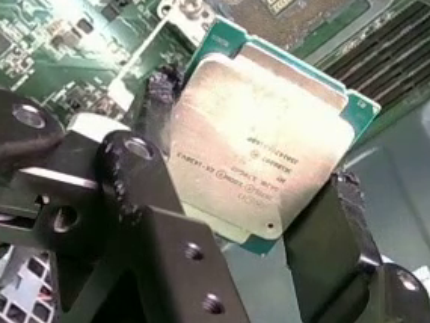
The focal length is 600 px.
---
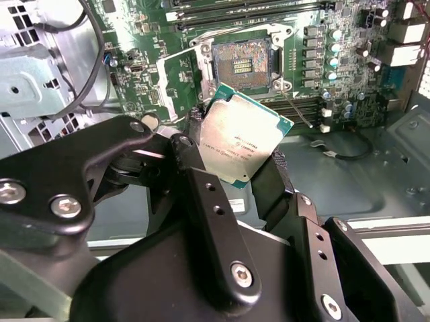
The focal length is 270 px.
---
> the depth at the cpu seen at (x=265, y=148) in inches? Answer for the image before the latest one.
The camera is 5.7 inches from the cpu seen at (x=265, y=148).
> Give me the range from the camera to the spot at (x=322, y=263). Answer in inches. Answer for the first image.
Maybe 5.5 inches.
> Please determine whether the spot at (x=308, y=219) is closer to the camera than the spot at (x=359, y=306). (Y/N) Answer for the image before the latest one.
N.
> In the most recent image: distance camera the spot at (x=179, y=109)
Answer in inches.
It's roughly 12.2 inches from the lens.
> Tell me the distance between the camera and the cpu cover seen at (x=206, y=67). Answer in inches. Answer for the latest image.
Looks like 10.8 inches.
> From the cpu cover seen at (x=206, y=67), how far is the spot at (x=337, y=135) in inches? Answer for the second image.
It's about 6.8 inches.
